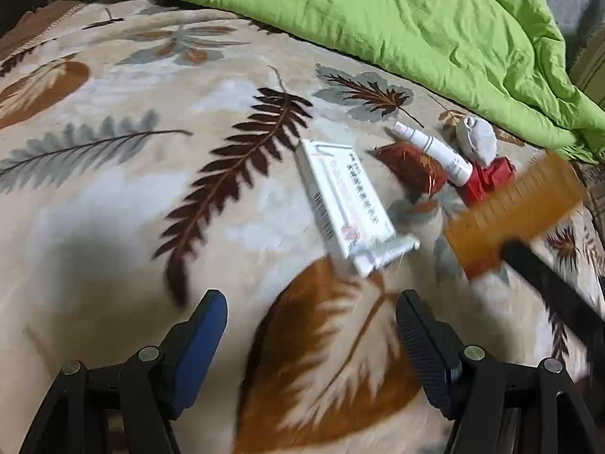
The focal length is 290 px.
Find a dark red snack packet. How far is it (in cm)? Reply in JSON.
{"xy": [417, 170], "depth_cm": 25.3}
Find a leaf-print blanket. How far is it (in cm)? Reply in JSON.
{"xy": [117, 172], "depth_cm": 17.2}
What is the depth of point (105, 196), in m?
0.160
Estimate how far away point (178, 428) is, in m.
0.107
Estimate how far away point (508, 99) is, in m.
0.437
